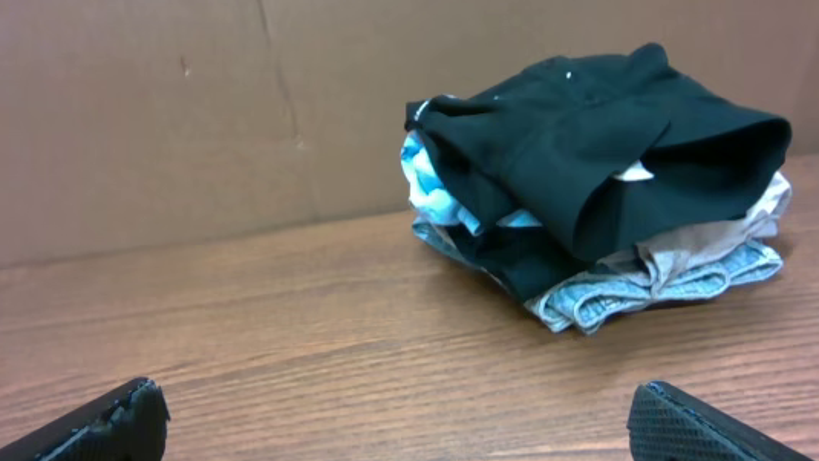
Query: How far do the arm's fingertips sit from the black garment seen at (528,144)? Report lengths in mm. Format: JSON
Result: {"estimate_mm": 263}
